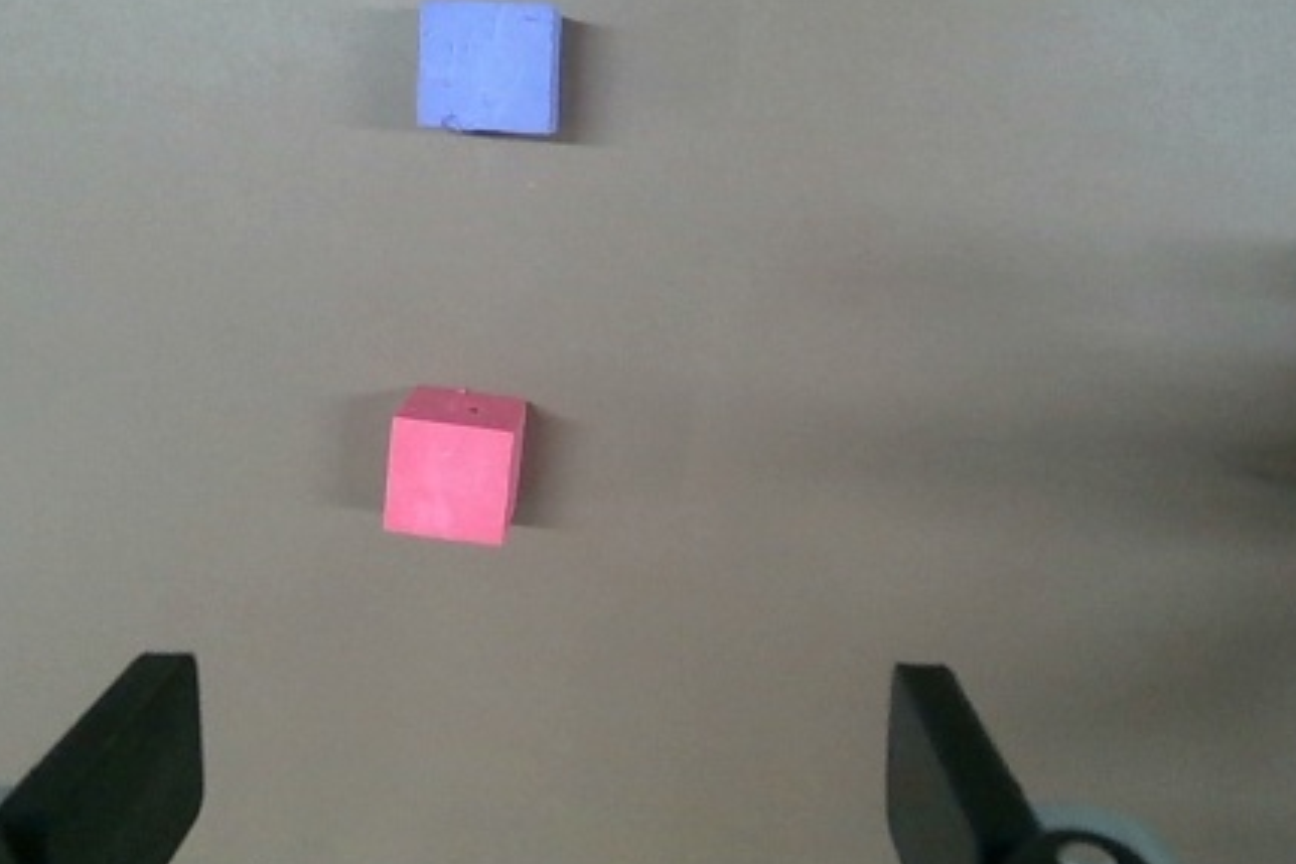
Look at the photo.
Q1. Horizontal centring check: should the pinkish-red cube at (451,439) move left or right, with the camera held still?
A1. Right.

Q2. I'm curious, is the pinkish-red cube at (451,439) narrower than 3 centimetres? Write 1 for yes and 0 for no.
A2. 0

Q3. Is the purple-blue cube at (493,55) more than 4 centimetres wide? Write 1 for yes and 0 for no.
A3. 1

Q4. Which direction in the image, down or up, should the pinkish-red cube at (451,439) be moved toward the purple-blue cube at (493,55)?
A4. Up.

